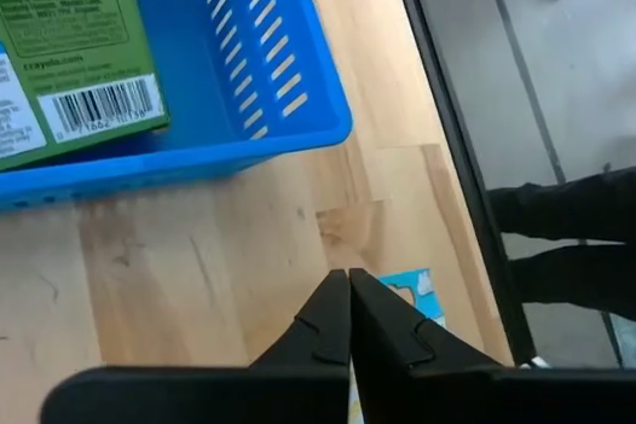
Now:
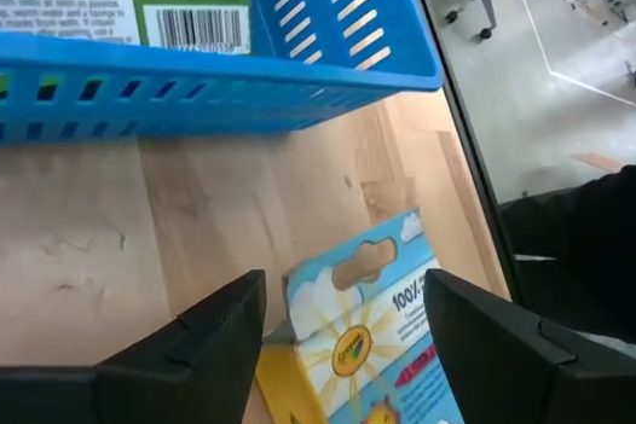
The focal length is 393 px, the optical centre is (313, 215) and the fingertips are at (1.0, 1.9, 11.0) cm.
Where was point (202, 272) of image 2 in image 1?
[134, 317]
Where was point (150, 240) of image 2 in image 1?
[82, 291]
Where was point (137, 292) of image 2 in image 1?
[68, 339]
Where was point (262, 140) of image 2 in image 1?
[204, 182]
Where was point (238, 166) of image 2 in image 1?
[177, 210]
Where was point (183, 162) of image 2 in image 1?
[118, 213]
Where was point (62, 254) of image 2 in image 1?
out of view
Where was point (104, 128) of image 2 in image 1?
[25, 203]
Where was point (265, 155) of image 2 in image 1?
[207, 196]
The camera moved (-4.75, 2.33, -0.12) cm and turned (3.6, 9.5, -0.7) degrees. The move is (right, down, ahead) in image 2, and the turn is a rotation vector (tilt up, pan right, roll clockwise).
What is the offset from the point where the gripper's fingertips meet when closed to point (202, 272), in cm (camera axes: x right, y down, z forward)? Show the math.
Same point in image 1: (134, 317)
Lens distortion: small
Without the rotation = (134, 317) rotated by (-3.6, -9.5, 0.7) degrees = (42, 353)
Shift in x = 42 - 202 = -160 px
Pixels from centre = 42 - 313 = -271 px
Depth = (focal length * move right - pixels from centre * move ahead) / shift = (393 * (-4.75) - (-271) * (-0.12)) / (-160) = (-1866.75 - 32.52) / (-160) = -1899.27 / (-160) = 11.9 cm
Right of the camera = (x - centre x) * depth / focal length = (202 - 313) * 11.9 / 393 = -3.4 cm
Down from the camera = (y - centre y) * depth / focal length = (272 - 215) * 11.9 / 393 = 1.7 cm
Offset = (right, down, depth) - fingertips = (-3.4, 1.7, 11.9) - (1.0, 1.9, 11.0) = (-4.4, -0.2, 0.9) cm
Would closing now pinch that exact spot? maybe
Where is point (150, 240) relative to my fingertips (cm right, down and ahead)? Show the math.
Same point in image 1: (82, 291)
Lens distortion: small
Without the rotation = (82, 291) rotated by (-3.6, -9.5, 0.7) degrees = (-22, 325)
Shift in x = -22 - 150 = -172 px
Pixels from centre = -22 - 313 = -335 px
Depth = (focal length * move right - pixels from centre * move ahead) / shift = (393 * (-4.75) - (-335) * (-0.12)) / (-172) = (-1866.75 - 40.2) / (-172) = -1906.95 / (-172) = 11.1 cm
Right of the camera = (x - centre x) * depth / focal length = (150 - 313) * 11.1 / 393 = -4.6 cm
Down from the camera = (y - centre y) * depth / focal length = (240 - 215) * 11.1 / 393 = 0.7 cm
Offset = (right, down, depth) - fingertips = (-4.6, 0.7, 11.1) - (1.0, 1.9, 11.0) = (-5.6, -1.2, 0.1) cm
Would closing now pinch that exact spot? no
